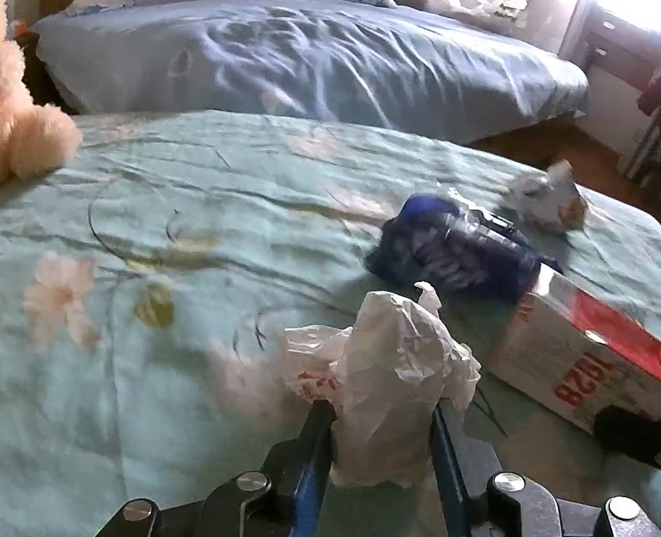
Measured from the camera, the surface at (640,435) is 10.8 centimetres away.
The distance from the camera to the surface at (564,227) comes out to 24.6 centimetres.
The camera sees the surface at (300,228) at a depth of 22.3 centimetres.
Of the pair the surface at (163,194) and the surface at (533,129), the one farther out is the surface at (533,129).
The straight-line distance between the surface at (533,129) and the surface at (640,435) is 122.7 centimetres.
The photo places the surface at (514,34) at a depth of 149.5 centimetres.
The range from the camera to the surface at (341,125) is 34.1 centimetres.
